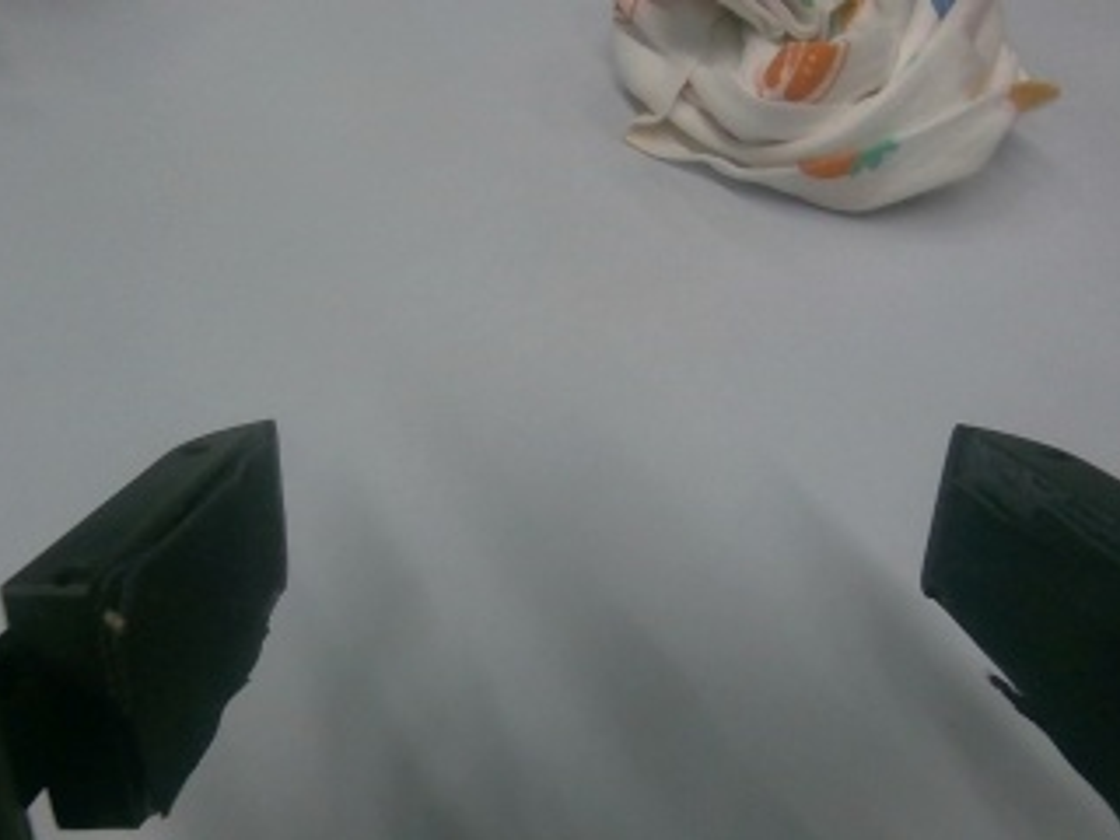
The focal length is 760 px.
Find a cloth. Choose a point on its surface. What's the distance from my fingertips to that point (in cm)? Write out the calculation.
Where the fingertips would meet: at (587, 463), depth ≈ 11.2 cm
Cloth: at (845, 99), depth ≈ 19.2 cm
Forward = object depth - fingertip depth = 19.2 - 11.2 = 8.0 cm
Right of the fingertips ≈ 7.2 cm
Down from the fingertips ≈ -8.8 cm
Total distance = √(forward² + right² + down²) = √(8.0² + 7.2² + (-8.8)²) = 13.9 cm
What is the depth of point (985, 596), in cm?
8.0
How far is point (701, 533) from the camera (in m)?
0.15
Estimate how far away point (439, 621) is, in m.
0.13
